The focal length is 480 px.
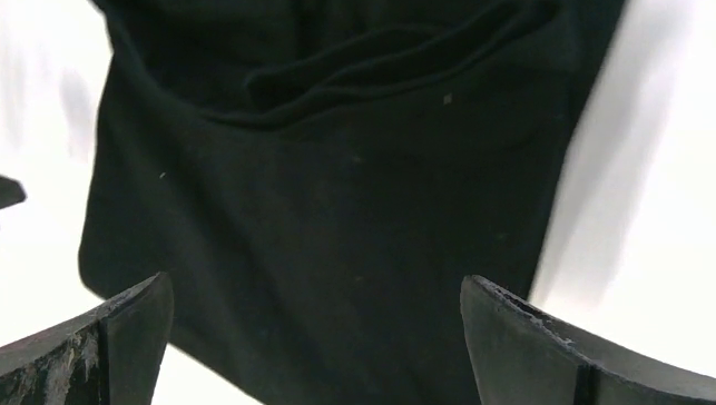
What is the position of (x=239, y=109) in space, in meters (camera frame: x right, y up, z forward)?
(-0.061, 0.048, 0.247)

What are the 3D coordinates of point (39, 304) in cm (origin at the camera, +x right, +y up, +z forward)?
(-26.6, -8.5, 38.0)

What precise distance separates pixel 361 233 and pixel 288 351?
0.081 meters

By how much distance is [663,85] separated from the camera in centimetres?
16.6

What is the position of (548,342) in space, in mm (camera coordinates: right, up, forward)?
(37, -27, 95)

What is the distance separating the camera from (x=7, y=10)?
35.2cm

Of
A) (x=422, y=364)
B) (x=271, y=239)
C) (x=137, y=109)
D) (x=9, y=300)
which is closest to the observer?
(x=422, y=364)

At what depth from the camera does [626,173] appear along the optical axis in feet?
0.570

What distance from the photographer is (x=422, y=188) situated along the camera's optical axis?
0.206 m

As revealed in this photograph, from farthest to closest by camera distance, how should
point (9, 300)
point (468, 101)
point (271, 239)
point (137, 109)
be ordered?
point (9, 300)
point (137, 109)
point (271, 239)
point (468, 101)

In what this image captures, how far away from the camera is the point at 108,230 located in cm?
31.3

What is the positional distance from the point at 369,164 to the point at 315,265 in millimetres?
57

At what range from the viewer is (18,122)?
361mm

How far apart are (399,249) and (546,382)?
0.121 m

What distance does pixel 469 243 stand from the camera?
0.651 ft

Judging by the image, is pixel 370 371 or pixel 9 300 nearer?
pixel 370 371

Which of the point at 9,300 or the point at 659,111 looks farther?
the point at 9,300

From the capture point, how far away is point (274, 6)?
23.0 centimetres

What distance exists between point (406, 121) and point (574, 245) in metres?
0.081

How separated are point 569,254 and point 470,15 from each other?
9.8 centimetres

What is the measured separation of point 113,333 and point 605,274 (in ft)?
0.538

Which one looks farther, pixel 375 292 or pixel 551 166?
pixel 375 292

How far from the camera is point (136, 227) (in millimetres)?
299
